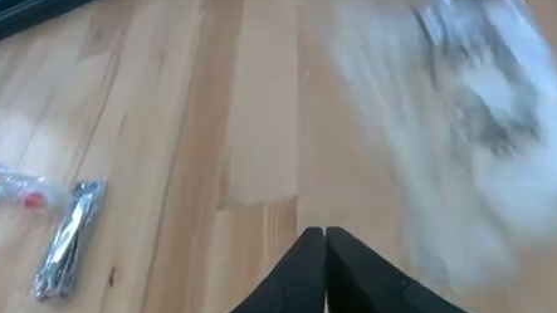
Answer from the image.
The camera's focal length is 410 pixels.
**Question:** Depth comparison between the surface at (97,289) and the surface at (419,224): which is farther?
**Answer:** surface at (97,289)

**Question:** How far is the surface at (516,88) from me, looking through this camera? (Unit: inches)
**Answer:** 7.0

**Question:** Taking the surface at (533,55) as the reference, how far behind it is the surface at (9,53) in depth? (Unit: inches)
**Answer:** 10.8

**Question:** For the log: distance between the surface at (389,229) and the surface at (419,224)? (Unit: inches)
**Answer:** 0.5

**Question:** Could you check if the surface at (39,235) is closer to the camera than 7 inches? Write 1 for yes and 0 for no.
**Answer:** 0

**Question:** What's the camera depth reading for the surface at (389,229)? (Unit: inches)
**Answer:** 6.5

